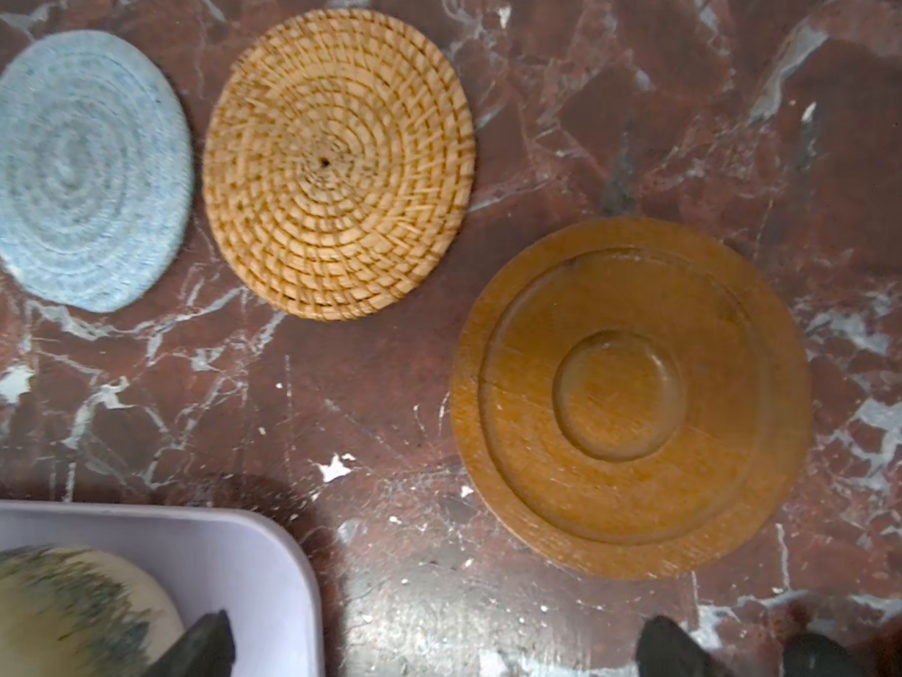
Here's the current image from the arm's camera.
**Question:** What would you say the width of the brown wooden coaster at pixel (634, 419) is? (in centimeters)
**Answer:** About 10.9 cm

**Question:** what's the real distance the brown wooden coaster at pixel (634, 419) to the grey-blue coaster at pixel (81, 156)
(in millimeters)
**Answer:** About 236 mm

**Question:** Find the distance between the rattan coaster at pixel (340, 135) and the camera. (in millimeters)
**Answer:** About 184 mm

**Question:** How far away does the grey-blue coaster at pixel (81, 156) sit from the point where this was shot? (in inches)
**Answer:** About 8.1 in

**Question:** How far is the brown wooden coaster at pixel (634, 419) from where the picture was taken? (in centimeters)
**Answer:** About 16.3 cm

